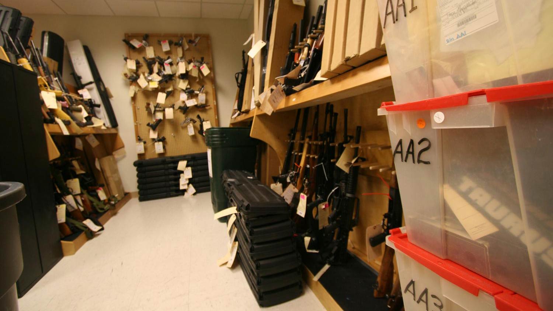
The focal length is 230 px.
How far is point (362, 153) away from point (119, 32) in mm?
3789

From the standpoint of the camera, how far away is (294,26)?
4.87 feet

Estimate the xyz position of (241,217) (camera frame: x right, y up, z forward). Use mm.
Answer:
(-188, -335, 1235)

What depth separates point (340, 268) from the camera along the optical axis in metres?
1.20

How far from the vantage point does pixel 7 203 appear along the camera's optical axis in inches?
20.4

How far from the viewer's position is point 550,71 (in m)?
0.28

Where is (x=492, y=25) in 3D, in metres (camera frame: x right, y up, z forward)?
(0.31, 0.19, 0.33)

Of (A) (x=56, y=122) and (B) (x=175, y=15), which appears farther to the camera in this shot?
(B) (x=175, y=15)

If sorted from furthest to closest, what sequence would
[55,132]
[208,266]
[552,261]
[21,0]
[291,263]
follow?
[21,0] → [55,132] → [208,266] → [291,263] → [552,261]

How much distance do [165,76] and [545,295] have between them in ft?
12.5

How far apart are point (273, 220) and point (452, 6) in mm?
1007

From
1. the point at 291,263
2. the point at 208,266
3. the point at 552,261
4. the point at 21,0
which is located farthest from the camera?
the point at 21,0

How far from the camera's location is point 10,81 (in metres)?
1.33

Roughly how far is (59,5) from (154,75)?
4.25 ft

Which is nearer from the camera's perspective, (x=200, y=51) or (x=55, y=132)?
(x=55, y=132)

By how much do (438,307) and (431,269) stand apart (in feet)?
0.26

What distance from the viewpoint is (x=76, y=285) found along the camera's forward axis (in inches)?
53.5

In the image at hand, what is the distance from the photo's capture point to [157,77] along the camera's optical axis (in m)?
3.30

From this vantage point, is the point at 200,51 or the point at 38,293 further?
the point at 200,51

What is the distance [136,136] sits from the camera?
3.34m

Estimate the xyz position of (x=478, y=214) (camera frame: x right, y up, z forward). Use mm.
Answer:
(349, -102, 396)

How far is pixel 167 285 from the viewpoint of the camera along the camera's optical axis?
130 cm

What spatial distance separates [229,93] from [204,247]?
8.45ft
